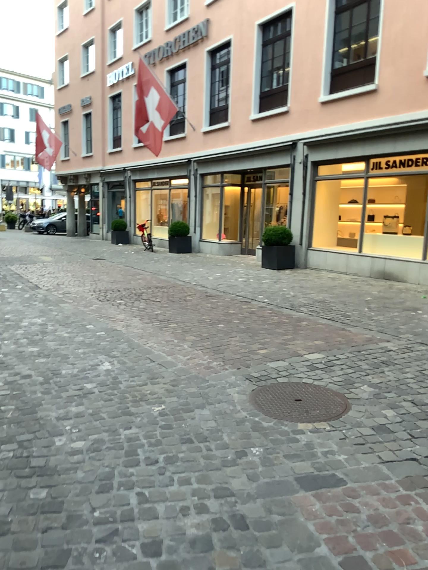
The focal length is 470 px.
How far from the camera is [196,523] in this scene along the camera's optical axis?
81.0 inches

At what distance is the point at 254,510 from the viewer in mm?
2170

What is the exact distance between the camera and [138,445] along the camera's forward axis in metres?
2.72

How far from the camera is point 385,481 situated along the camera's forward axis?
2420mm

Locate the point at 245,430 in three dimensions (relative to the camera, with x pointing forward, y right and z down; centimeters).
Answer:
(299, 20, 96)

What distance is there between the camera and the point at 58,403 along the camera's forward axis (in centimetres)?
327

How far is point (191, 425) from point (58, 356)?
1817 millimetres

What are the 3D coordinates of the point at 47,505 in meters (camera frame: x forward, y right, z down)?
(2.13, -0.75, 1.02)

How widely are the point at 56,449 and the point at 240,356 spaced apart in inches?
86.6

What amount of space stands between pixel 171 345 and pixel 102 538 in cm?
292

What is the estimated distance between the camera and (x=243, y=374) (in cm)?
402

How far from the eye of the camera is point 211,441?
2828 mm

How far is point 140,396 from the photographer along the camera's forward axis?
11.4ft

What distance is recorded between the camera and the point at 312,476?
8.07 ft

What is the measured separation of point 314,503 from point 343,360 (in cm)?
226

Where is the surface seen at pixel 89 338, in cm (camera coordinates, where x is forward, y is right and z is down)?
(493, -129, 62)

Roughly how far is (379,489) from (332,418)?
82 cm
